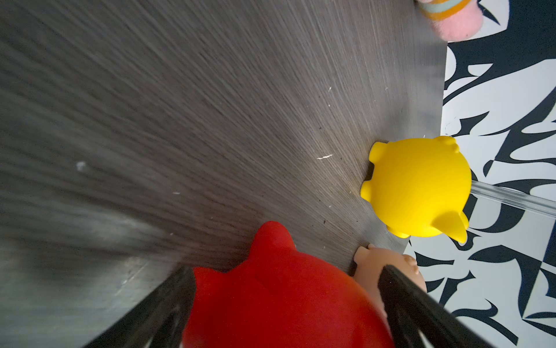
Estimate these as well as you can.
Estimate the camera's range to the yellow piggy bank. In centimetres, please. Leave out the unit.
20.6
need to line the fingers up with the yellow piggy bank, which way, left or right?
right
